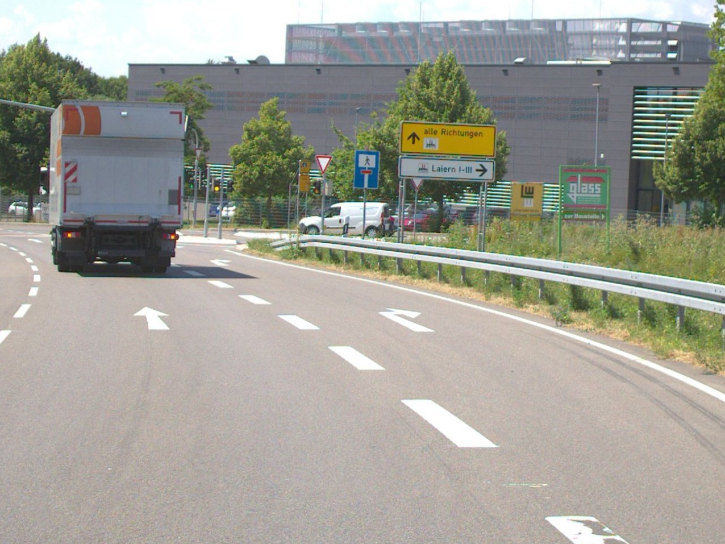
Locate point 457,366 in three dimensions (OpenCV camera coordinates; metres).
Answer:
(0.93, 0.92, 19.02)

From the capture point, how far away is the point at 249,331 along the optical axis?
931 inches

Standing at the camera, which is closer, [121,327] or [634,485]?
[634,485]

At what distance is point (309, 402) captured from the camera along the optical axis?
50.5 feet

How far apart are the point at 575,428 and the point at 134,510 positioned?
470cm

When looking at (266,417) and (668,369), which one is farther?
(668,369)

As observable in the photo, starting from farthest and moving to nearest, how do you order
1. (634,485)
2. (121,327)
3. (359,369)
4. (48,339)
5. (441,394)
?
(121,327), (48,339), (359,369), (441,394), (634,485)

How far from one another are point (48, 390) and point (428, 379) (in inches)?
140

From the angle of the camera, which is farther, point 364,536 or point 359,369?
point 359,369

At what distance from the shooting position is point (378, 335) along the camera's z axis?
77.2 ft

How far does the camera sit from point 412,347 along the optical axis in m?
21.7

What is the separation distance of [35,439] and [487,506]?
377 cm

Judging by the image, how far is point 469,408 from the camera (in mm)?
15116

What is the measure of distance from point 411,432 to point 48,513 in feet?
13.5

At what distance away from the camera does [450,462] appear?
11870 mm

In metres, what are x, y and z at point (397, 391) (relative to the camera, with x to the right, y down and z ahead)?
(0.30, 1.01, 16.49)

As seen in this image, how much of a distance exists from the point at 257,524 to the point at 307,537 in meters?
0.50

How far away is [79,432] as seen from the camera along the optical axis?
42.8ft

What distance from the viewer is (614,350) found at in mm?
21581

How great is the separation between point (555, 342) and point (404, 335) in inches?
77.5

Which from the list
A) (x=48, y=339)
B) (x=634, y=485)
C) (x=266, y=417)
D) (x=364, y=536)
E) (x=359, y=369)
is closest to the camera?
(x=364, y=536)

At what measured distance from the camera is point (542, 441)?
13.0 metres

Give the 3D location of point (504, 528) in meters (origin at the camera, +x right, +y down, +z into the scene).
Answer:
(0.69, 1.24, 9.46)
